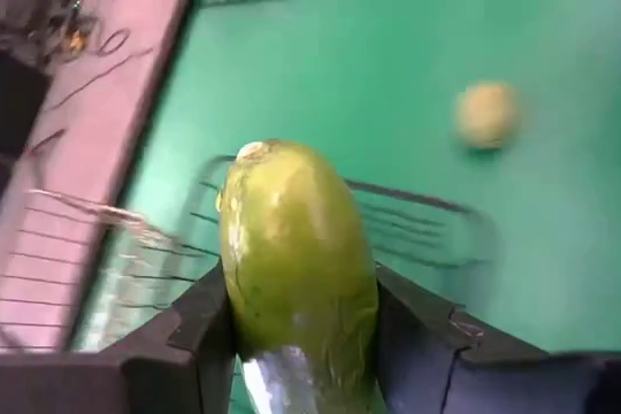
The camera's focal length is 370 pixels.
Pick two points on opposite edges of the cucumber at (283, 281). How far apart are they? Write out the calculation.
Actual size ≈ 3.3 cm
Edges: (228, 291), (373, 267)
Size in pixels = √((373 - 228)² + (291 - 267)²) = 147 px
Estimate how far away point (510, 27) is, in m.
0.355
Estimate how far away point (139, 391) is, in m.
0.042
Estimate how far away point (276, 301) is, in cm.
7.8
